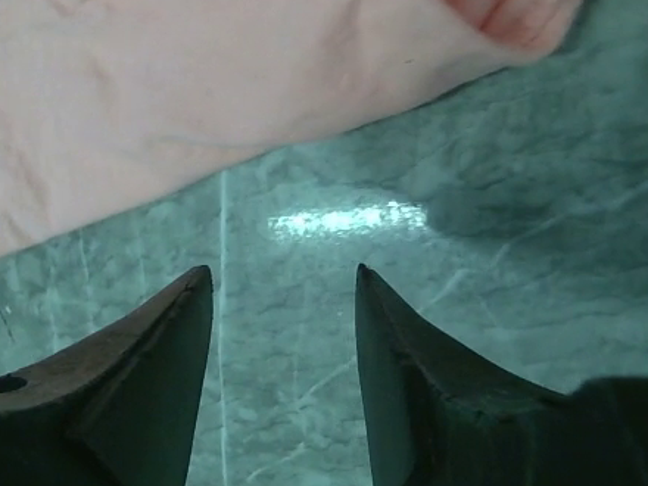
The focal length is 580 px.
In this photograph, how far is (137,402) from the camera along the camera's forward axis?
0.09 m

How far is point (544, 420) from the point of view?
42 mm

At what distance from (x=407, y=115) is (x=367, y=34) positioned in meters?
0.03

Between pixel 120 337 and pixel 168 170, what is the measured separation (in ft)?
0.38

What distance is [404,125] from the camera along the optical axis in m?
0.16

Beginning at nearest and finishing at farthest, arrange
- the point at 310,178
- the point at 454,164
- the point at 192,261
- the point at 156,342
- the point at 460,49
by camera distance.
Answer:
1. the point at 156,342
2. the point at 460,49
3. the point at 454,164
4. the point at 310,178
5. the point at 192,261

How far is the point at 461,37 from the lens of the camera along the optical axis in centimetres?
11.8

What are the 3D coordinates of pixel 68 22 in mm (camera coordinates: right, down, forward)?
(-90, -77, 195)

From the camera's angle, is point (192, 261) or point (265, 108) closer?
point (265, 108)

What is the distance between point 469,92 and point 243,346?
12.9 cm

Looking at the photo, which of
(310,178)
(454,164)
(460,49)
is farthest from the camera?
(310,178)

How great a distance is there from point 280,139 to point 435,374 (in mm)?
99

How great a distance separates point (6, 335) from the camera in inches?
12.19

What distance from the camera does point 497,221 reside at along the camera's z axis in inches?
6.14

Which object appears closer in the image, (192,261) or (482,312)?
(482,312)

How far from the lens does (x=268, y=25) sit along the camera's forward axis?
0.15 meters

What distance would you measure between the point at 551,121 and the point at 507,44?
0.085ft

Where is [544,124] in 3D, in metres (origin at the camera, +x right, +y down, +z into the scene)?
(0.053, -0.029, 0.140)

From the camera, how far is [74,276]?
0.26 metres

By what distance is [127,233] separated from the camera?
229mm

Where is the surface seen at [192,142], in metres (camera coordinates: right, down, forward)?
(-0.044, -0.033, 0.188)

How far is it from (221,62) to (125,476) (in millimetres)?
118

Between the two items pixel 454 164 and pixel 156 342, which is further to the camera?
pixel 454 164
